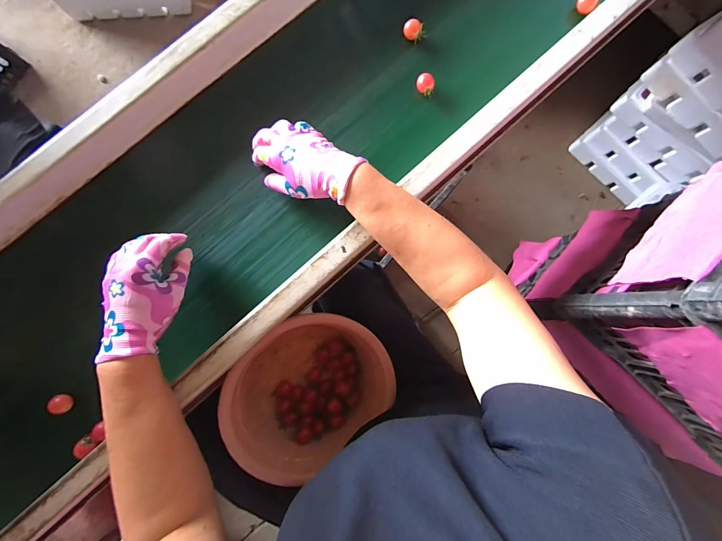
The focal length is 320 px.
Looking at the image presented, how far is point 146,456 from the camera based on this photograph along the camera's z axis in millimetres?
325

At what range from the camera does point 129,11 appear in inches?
40.53

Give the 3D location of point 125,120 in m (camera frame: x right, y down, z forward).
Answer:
(-0.317, -0.202, 0.426)

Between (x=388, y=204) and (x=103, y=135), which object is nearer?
(x=388, y=204)

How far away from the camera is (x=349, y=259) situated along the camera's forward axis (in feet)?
1.304

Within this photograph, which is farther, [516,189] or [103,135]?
[516,189]

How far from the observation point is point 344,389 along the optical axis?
578mm

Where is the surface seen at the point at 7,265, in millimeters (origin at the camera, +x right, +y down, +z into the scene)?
(-507, -7, 454)

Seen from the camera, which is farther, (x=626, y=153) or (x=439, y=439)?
(x=626, y=153)

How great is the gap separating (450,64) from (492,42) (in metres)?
0.075

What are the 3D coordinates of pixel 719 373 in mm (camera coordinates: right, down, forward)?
(379, 109, 335)

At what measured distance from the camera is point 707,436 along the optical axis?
0.485 m

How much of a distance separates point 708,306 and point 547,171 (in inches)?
33.80

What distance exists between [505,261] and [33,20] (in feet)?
6.110

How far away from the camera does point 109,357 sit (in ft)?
1.096

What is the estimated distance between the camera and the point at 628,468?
167mm

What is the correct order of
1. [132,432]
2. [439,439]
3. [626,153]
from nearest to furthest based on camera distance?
[439,439] < [132,432] < [626,153]

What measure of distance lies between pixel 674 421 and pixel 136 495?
0.738 m

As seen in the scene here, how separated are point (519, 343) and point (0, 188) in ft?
2.092

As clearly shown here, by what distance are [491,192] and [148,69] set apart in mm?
934

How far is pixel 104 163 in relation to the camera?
452mm

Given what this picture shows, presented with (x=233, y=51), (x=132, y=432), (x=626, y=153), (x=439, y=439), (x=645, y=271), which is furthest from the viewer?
(x=626, y=153)

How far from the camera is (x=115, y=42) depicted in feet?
3.687
